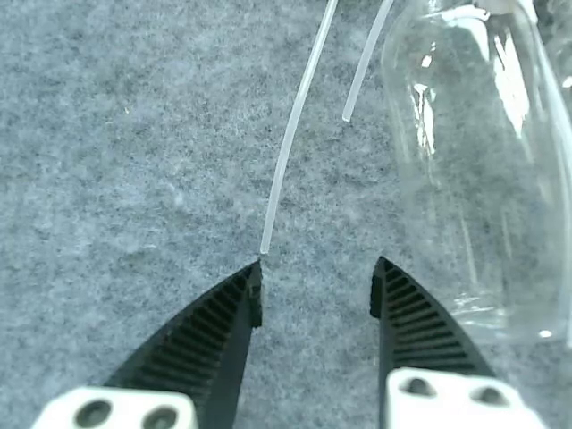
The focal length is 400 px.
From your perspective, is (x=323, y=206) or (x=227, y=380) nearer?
(x=227, y=380)

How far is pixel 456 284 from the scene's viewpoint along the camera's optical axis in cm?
13.1

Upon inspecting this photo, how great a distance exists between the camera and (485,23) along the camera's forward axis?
0.137 m

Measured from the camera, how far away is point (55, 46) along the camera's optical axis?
5.85 inches

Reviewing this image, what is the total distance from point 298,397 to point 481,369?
0.070m

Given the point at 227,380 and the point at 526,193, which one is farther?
the point at 526,193

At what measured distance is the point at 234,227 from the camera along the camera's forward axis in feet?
0.453

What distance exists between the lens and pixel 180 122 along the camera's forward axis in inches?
5.61

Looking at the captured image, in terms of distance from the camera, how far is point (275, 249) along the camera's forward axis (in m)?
0.136

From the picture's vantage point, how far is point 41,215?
0.472ft

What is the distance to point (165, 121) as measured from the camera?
143mm

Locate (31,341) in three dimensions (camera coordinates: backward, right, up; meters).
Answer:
(-0.140, -0.089, -0.044)

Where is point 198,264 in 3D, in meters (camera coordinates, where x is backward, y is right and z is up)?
(-0.138, -0.030, -0.017)

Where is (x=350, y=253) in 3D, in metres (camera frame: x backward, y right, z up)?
(-0.135, 0.021, -0.013)

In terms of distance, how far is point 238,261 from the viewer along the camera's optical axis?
5.40 inches

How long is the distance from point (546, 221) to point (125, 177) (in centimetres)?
14.2

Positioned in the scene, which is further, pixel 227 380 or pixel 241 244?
pixel 241 244

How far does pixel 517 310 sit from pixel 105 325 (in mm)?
136

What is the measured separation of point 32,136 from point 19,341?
0.239 ft

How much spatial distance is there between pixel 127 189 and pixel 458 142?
11.5 cm

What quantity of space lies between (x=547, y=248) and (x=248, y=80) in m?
0.114
